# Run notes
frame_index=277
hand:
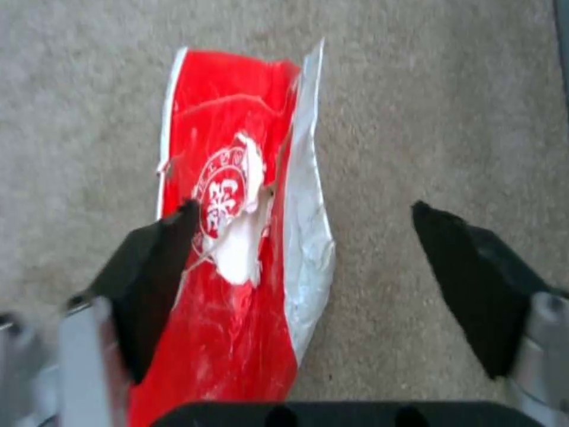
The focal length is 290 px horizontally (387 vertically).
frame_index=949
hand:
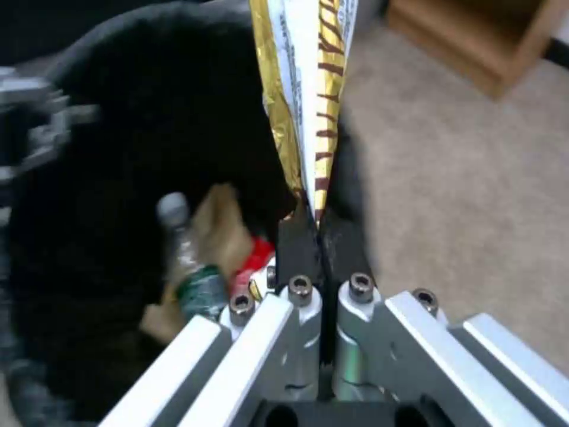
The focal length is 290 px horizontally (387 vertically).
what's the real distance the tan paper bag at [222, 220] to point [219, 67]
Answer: about 0.174 m
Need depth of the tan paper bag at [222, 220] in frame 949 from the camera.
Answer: about 0.407 m
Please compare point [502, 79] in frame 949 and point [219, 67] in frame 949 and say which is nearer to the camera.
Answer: point [219, 67] in frame 949
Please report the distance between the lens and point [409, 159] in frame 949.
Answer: about 0.671 m
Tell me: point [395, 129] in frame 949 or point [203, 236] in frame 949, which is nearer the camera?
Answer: point [203, 236] in frame 949
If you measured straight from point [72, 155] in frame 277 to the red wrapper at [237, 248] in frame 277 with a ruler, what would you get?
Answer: about 0.104 m
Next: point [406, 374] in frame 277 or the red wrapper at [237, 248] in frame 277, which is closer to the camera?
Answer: the red wrapper at [237, 248] in frame 277
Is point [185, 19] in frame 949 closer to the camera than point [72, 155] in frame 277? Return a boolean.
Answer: false
